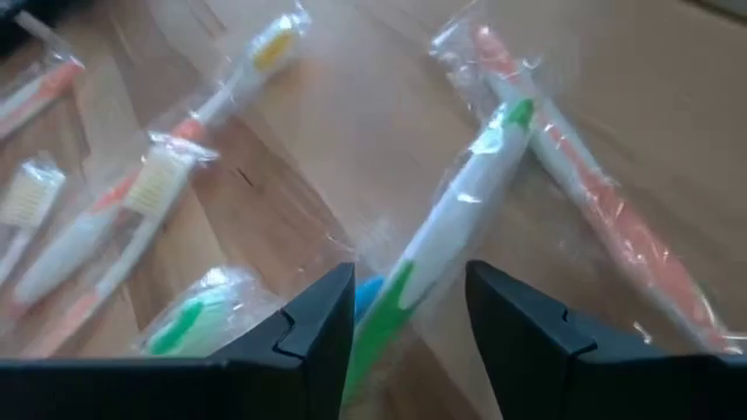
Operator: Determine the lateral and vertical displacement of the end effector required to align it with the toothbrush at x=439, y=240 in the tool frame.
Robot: 0.6 cm to the right and 1.0 cm up in the gripper's frame.
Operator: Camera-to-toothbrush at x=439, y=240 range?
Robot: Estimated at 10.6 cm.
